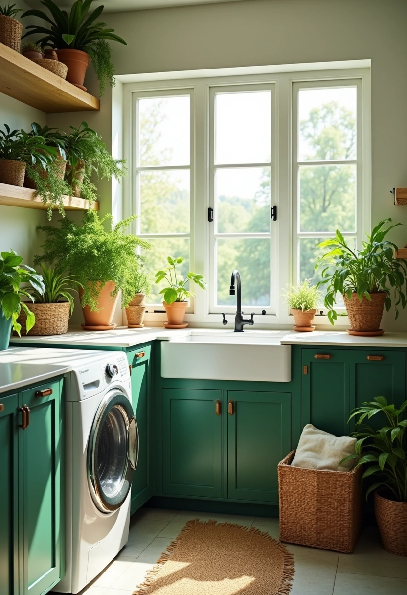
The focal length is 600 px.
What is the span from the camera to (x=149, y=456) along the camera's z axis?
10.6 feet

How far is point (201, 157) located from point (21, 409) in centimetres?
228

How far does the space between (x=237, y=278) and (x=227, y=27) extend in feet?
4.91

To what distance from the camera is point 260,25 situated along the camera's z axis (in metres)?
3.53

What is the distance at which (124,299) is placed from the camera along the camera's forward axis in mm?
3443

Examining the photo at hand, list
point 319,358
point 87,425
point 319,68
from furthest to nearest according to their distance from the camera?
point 319,68 > point 319,358 > point 87,425

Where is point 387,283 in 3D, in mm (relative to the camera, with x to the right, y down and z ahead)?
(1041, -79, 3400)

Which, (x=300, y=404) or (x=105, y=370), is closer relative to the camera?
(x=105, y=370)

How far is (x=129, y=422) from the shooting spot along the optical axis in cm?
276

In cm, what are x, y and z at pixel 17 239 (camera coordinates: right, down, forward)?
(-105, -33, 339)

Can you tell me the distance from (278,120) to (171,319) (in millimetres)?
1388

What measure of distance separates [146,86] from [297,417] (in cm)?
228

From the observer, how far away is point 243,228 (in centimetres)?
378

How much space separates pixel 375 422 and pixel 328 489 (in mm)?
447

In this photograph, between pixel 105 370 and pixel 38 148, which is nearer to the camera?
pixel 105 370

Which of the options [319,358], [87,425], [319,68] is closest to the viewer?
[87,425]

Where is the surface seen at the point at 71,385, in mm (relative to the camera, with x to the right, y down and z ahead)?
(-506, 339, 2307)

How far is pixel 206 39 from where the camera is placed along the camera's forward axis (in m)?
3.62

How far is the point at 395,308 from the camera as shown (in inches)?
129

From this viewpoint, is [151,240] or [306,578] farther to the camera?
[151,240]

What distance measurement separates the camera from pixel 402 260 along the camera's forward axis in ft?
10.8

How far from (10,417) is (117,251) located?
1.53m

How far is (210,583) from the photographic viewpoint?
247 centimetres
